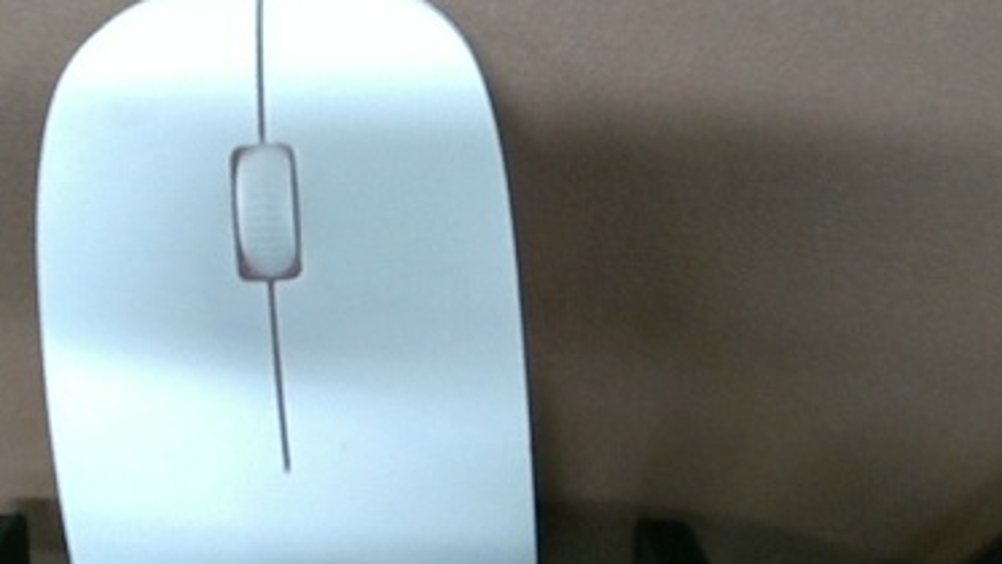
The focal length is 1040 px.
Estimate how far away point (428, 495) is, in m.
0.129
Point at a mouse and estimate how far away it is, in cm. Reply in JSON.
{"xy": [278, 286], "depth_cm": 12.4}
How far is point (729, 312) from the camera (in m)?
0.145
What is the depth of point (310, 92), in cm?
12.5
